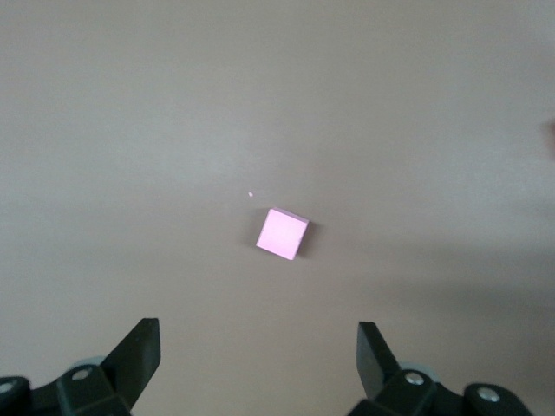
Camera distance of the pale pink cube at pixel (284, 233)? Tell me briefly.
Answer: Measured from the camera, the pale pink cube at pixel (284, 233) is 52.0 cm away.
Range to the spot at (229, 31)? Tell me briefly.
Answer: In this image, the depth of the spot at (229, 31) is roughly 57.0 cm.
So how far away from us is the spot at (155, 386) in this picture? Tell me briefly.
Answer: The z-distance from the camera to the spot at (155, 386) is 62.2 cm.
